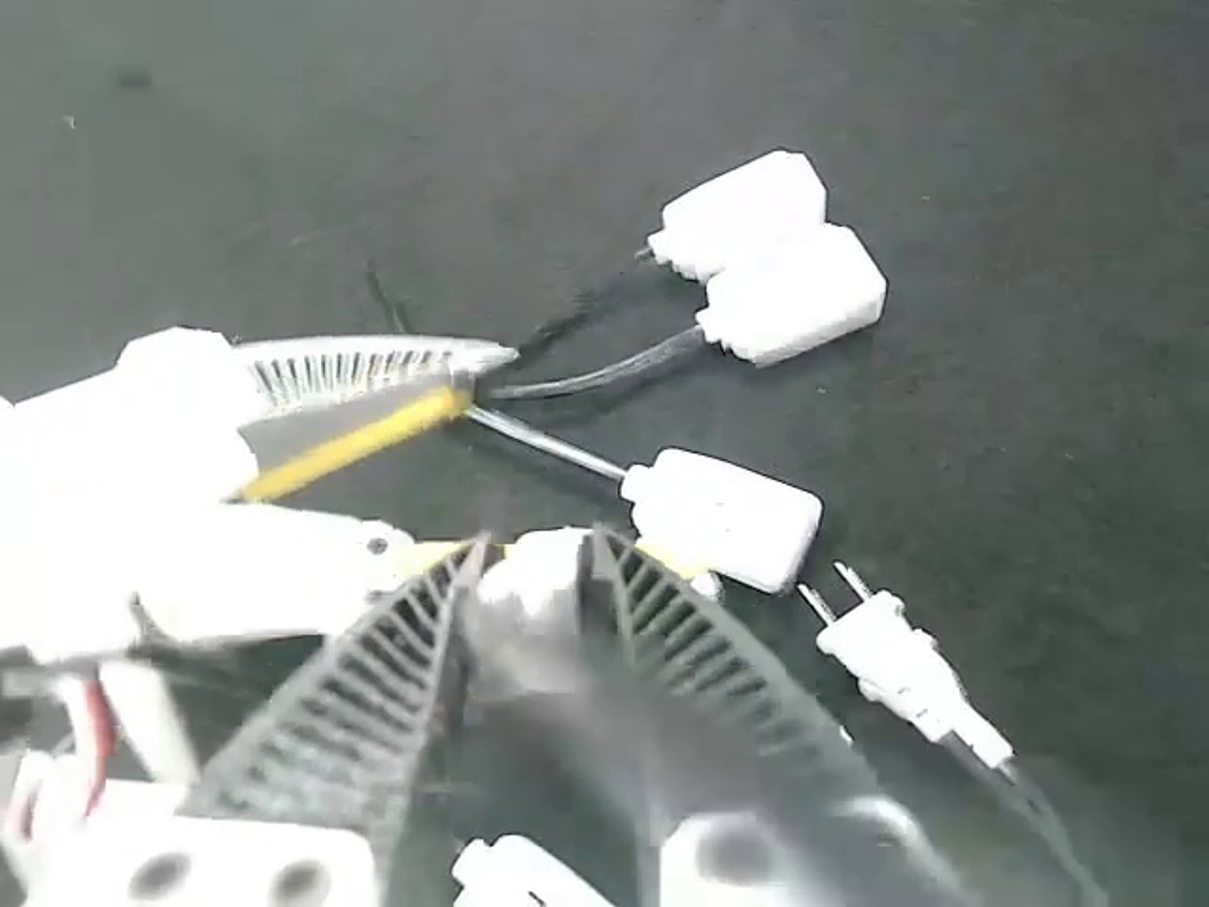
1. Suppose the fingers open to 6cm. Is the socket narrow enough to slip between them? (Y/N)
Y.
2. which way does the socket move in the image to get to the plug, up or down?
down
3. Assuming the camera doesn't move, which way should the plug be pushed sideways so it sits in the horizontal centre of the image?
left
